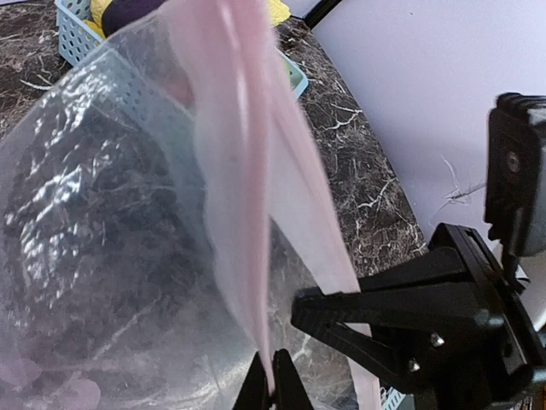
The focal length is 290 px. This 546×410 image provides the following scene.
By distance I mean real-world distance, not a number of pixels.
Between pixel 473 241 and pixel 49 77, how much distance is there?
42.9 centimetres

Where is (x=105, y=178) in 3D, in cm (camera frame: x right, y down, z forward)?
(-16.8, -2.9, 27.4)

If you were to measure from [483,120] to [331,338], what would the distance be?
0.62 metres

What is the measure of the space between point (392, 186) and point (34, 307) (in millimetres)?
639

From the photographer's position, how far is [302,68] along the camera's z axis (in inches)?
21.88

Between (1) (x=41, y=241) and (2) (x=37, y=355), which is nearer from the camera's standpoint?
(2) (x=37, y=355)

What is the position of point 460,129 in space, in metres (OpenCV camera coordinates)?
(0.432, -0.170, 0.537)

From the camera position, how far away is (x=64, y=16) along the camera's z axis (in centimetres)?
21.8

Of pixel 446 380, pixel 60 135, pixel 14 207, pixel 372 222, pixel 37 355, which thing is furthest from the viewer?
pixel 372 222

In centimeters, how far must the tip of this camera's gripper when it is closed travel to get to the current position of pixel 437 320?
6.4

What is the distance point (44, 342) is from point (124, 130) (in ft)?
0.79

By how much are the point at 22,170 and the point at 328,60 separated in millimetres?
658

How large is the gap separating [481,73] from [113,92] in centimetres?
67.5

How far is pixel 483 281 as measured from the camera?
0.10 meters

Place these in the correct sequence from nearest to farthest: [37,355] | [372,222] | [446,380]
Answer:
[446,380] → [37,355] → [372,222]

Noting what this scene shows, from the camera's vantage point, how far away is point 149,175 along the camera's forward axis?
0.998 ft

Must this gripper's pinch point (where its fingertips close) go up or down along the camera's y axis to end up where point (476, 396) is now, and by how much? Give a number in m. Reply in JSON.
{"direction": "down", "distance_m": 0.026}

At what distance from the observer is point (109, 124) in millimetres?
293

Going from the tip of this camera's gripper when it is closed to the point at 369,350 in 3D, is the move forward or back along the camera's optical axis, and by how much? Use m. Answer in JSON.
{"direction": "forward", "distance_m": 0.029}

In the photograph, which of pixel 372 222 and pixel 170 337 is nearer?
pixel 170 337

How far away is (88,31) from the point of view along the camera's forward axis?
22.0 cm

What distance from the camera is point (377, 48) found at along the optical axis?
24.41 inches

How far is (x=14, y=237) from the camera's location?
7.94 inches

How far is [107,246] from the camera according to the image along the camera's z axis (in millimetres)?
255

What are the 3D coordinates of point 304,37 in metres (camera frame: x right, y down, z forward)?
(0.095, -0.407, 0.623)

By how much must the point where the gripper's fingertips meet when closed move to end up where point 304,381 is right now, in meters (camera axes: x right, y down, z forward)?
(0.047, 0.166, 0.229)

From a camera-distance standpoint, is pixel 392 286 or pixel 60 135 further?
pixel 60 135
